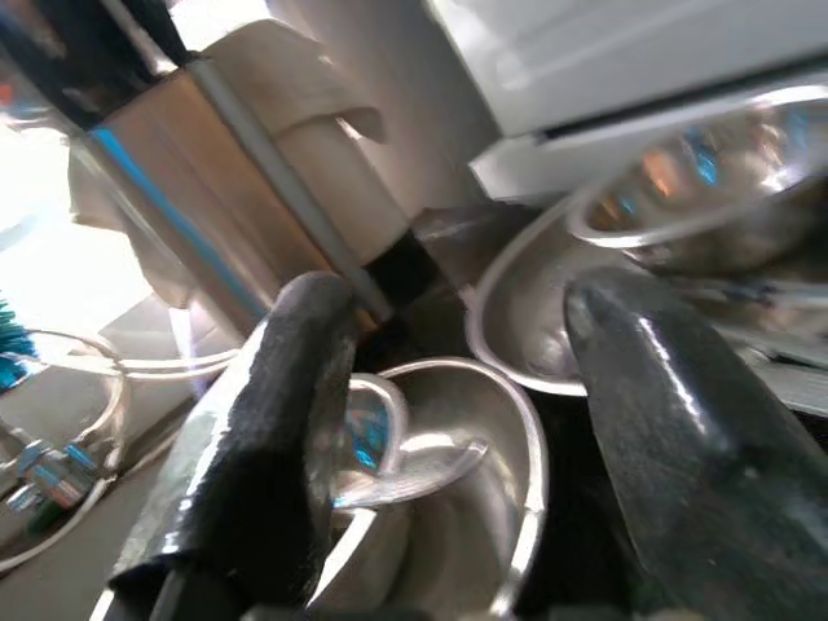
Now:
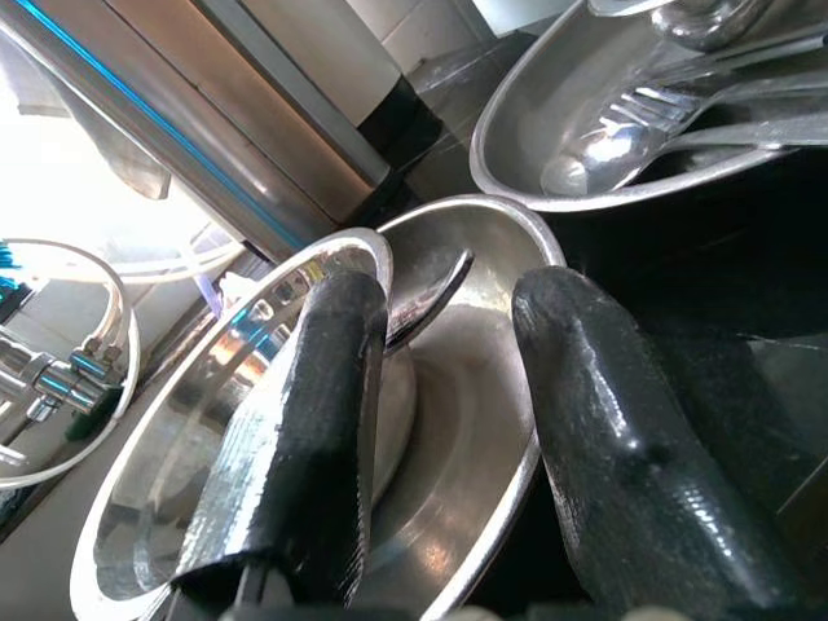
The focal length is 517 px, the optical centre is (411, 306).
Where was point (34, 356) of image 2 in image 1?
[32, 443]
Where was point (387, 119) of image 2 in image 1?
[392, 262]
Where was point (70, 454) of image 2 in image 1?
[24, 547]
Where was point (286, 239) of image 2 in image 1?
hidden
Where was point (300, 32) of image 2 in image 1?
[330, 187]
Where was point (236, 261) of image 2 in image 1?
hidden
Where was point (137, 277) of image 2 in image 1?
[136, 373]
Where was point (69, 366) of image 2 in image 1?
[63, 456]
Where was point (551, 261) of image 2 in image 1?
[531, 434]
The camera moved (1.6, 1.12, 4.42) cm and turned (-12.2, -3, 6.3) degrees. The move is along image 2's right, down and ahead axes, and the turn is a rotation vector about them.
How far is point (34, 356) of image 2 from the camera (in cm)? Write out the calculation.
Match in image 1: (32, 443)
Lens distortion: small
Corrected for the turn = (32, 443) rotated by (12.2, 3, -6.3) degrees = (96, 363)
Parallax in x = 96 - 34 = 62 px
Pixels from centre = 96 - 411 = -315 px
Depth = (focal length · move right - pixels from centre · move ahead) / parallax = (517 · 1.6 - (-315) · 4.42) / 62 = (827.2 - (-1392.3)) / 62 = 2219.5 / 62 = 35.8 cm
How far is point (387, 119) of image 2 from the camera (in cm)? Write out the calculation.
Match in image 1: (392, 262)
Lens distortion: small
Corrected for the turn = (392, 262) rotated by (12.2, 3, -6.3) degrees = (408, 149)
Parallax in y = 149 - 119 = 30 px
Pixels from centre = 149 - 306 = -157 px
Depth = (focal length · move down - pixels from centre · move ahead) / parallax = (517 · 1.12 - (-157) · 4.42) / 30 = (579.04 - (-693.94)) / 30 = 1272.98 / 30 = 42.4 cm
